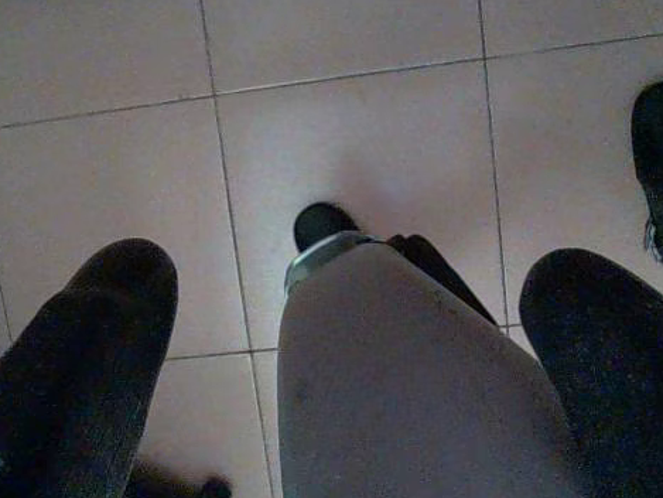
need distance the surface at (175, 446) to the surface at (215, 103)
38 cm

From the camera, how far is the surface at (634, 115)?
57 cm

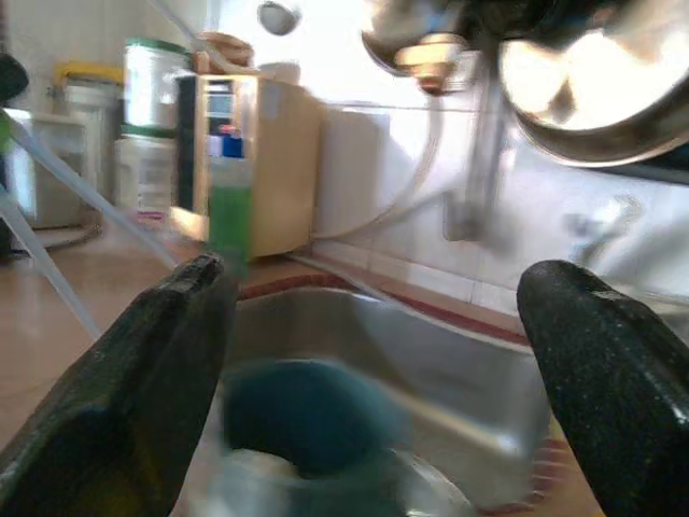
need distance the surface at (448, 437) to the surface at (269, 486)
47 cm

From the camera, how far is the surface at (269, 486)?
14 cm

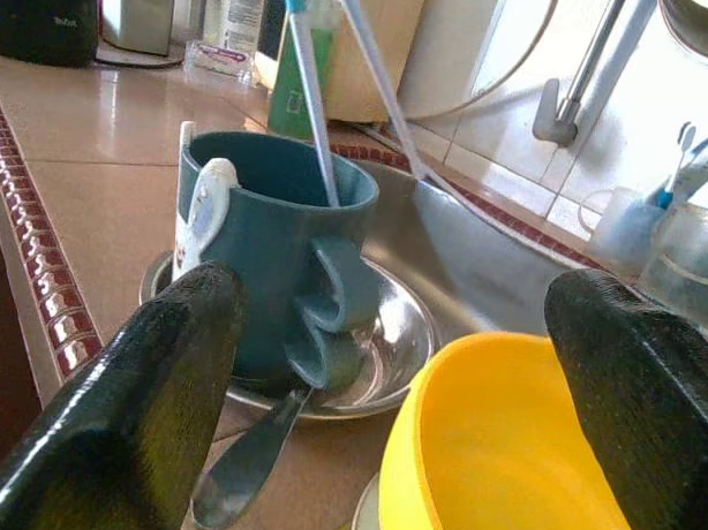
need distance the surface at (127, 110) to the surface at (502, 90)
47 cm

From the camera, how far is the surface at (453, 240)?
61 cm

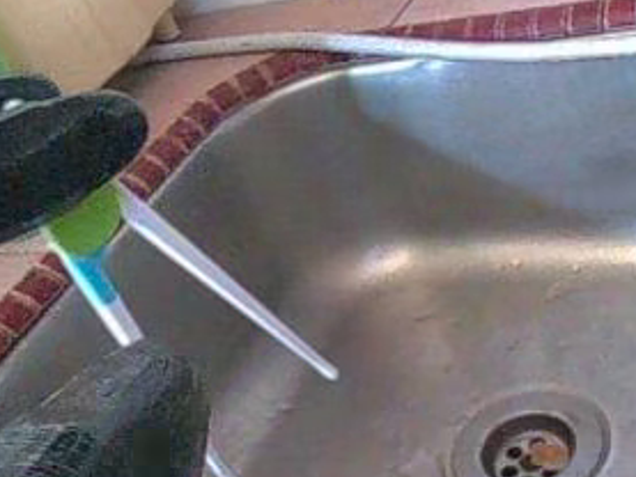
need distance the surface at (196, 466) to the surface at (414, 21)
47 cm

From the camera, how far is the surface at (249, 395)?
54 cm

